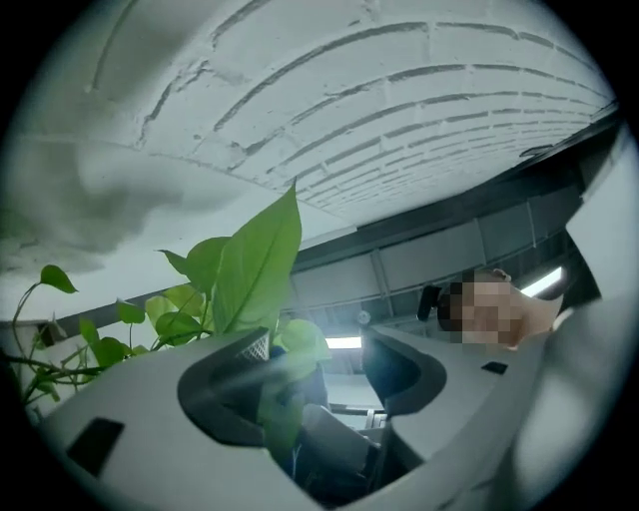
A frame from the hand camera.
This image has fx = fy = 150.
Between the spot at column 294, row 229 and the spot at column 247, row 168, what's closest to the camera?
the spot at column 294, row 229
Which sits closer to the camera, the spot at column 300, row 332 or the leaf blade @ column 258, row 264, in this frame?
the leaf blade @ column 258, row 264
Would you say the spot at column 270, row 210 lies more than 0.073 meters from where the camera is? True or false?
true
